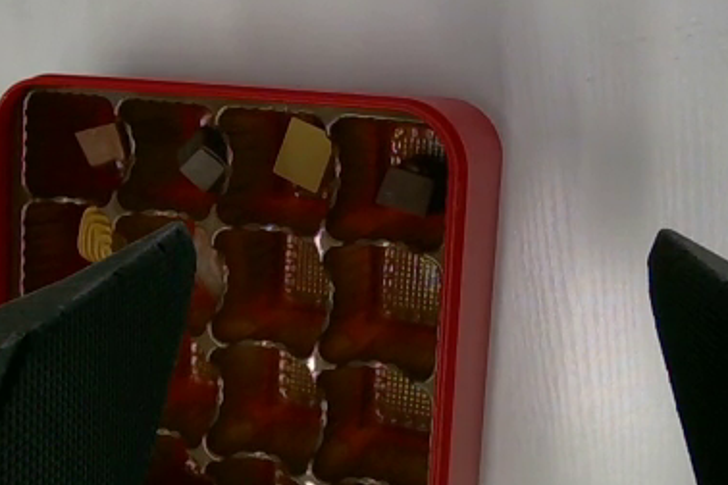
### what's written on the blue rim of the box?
the rim is red, with no writing visible

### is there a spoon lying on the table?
no, there's no spoon in view.

### How far should I advance the hand so its fingertips are level with the red gridded box near [468, 270]?
1.9 in

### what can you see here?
a red box with a divided tray holding a few small pieces that look like chocolates, a pale tabletop, and two dark gripper fingers.

### For alignment with the red gridded box near [468, 270], would you move the gripper left or right?
right

